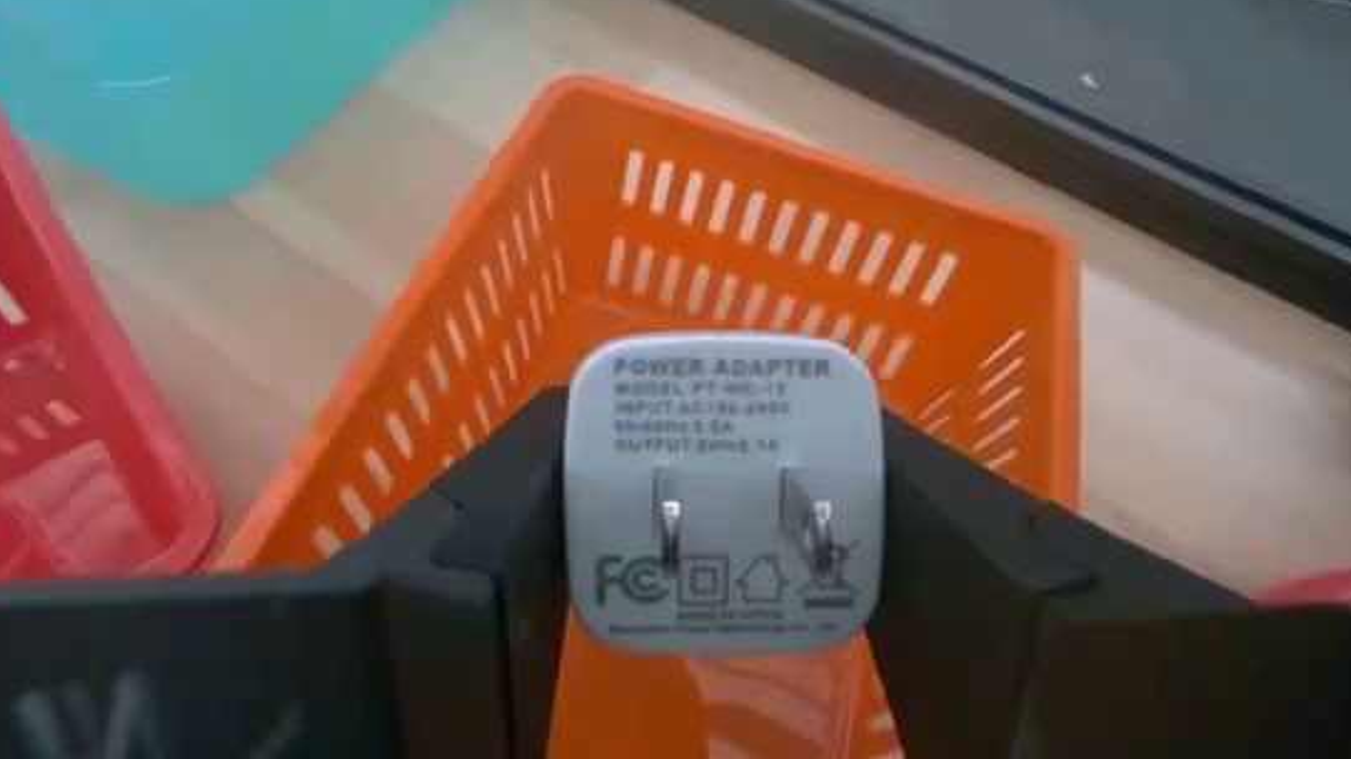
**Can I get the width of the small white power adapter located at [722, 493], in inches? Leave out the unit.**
1.3

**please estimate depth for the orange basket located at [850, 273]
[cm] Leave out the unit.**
18.5

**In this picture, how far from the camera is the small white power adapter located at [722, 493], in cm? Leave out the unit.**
8.1

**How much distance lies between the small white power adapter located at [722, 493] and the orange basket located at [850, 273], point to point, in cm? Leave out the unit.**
11.4

